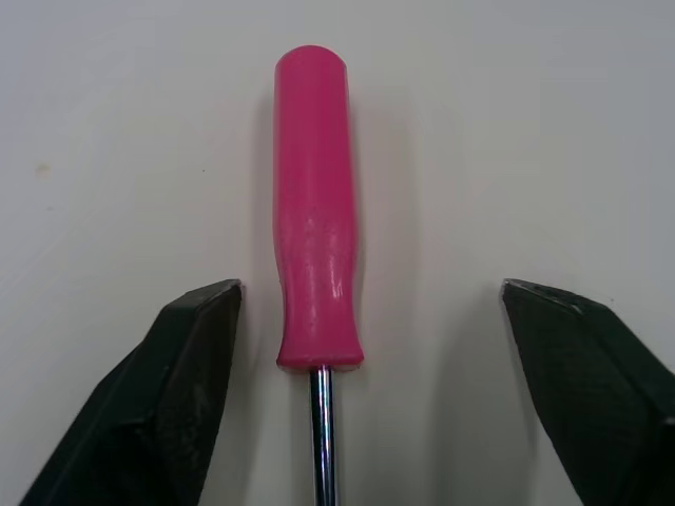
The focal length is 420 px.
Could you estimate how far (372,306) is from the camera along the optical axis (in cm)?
10.6

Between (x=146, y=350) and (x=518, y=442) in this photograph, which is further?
(x=518, y=442)

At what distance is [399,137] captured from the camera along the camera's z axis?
127 millimetres

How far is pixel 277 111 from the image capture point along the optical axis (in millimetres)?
109

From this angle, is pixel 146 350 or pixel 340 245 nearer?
pixel 146 350

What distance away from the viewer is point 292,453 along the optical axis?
0.092 meters

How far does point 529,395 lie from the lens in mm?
97

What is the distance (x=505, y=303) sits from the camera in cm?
10.2

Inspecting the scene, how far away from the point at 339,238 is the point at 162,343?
45 millimetres

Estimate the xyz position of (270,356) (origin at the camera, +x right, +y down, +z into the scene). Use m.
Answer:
(-0.017, 0.024, 0.101)

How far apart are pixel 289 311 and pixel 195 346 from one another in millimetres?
25

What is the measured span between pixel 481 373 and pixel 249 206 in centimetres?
7.5

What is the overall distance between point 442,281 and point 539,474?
0.158 ft

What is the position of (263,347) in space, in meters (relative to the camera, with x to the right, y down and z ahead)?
(-0.019, 0.022, 0.102)

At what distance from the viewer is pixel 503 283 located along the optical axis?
0.109m

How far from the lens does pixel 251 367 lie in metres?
0.099

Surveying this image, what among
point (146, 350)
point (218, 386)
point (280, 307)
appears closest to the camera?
point (146, 350)

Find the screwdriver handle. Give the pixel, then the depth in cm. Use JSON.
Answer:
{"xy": [313, 265], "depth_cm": 9.3}
